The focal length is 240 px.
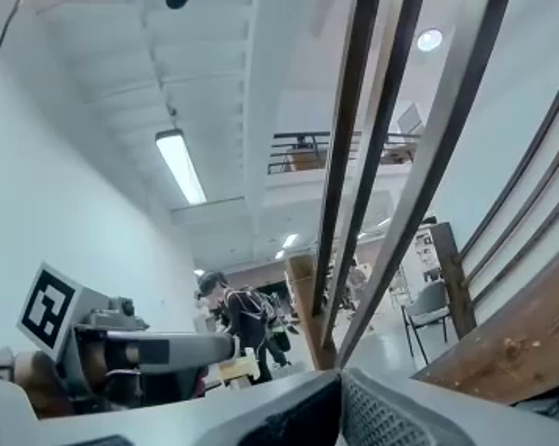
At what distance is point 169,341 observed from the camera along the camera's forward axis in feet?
0.585

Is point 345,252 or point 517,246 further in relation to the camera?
point 517,246

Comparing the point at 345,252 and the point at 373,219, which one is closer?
the point at 345,252

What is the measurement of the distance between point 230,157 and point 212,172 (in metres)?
0.373

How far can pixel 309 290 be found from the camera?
151.5 centimetres

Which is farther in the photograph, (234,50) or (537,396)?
(234,50)

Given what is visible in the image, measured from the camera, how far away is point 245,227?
14.170ft

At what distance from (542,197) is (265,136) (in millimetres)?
2278

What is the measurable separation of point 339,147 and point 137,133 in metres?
2.004

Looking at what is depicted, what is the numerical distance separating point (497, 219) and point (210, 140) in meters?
2.658

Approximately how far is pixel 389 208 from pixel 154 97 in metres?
4.072

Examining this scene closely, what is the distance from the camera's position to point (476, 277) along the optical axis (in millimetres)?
1571

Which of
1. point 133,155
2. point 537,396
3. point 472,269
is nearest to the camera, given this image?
point 537,396

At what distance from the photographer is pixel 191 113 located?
76.95 inches

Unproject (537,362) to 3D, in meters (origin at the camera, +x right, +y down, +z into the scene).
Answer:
(0.461, 0.251, 0.222)

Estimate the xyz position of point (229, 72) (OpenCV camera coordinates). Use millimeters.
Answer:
(-400, -1092, 1643)

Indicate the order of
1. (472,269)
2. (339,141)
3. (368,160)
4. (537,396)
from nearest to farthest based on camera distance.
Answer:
1. (537,396)
2. (368,160)
3. (339,141)
4. (472,269)

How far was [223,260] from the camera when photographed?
15.382 ft

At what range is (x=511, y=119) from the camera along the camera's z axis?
109.5 centimetres

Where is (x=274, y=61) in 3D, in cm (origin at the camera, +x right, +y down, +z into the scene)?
(-6.9, -102.2, 139.9)

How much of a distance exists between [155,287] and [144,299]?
1.157ft

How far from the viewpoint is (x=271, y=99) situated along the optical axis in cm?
174.5

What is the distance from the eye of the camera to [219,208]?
3887mm
